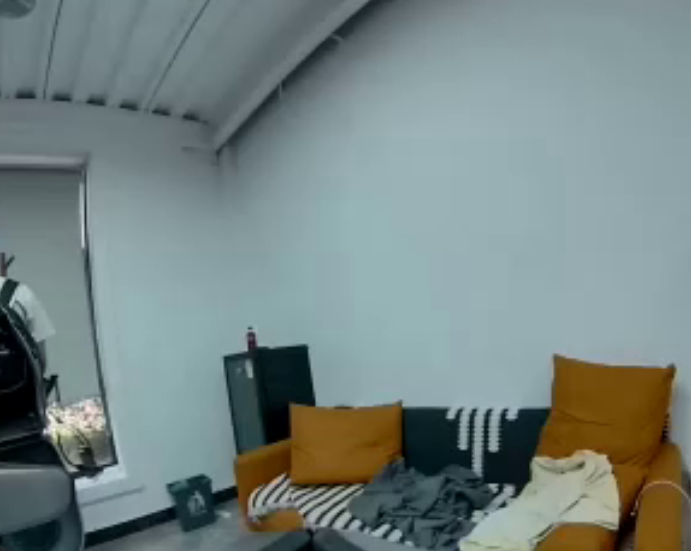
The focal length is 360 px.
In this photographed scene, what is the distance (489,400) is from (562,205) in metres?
0.774

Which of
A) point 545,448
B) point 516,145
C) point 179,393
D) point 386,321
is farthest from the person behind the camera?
point 179,393

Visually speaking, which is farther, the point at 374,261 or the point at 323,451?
the point at 374,261

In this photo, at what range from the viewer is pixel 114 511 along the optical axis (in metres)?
1.661

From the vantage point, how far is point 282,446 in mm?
1588

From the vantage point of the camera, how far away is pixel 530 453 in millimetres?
1112

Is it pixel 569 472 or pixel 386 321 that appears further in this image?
pixel 386 321

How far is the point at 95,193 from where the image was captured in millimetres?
2094

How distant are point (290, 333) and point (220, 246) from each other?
36.02 inches

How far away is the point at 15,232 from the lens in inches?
71.76

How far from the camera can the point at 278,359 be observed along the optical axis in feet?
6.467

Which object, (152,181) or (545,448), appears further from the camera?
(152,181)

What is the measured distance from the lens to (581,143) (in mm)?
1163

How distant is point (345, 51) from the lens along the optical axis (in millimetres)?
1979

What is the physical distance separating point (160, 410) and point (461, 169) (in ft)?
7.111

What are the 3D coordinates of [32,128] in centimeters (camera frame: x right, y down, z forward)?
(-193.8, -104.5, 186.7)

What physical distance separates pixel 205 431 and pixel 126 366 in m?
0.694

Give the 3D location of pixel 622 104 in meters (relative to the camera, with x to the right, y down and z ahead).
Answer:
(0.915, -0.610, 1.061)

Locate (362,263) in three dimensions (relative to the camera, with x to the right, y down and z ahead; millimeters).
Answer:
(85, -62, 1850)

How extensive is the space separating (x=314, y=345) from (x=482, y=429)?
3.589 feet

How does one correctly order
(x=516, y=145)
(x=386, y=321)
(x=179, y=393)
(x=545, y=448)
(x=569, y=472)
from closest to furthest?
(x=569, y=472) → (x=545, y=448) → (x=516, y=145) → (x=386, y=321) → (x=179, y=393)

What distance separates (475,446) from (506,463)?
142mm

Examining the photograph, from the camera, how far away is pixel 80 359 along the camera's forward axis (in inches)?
75.91
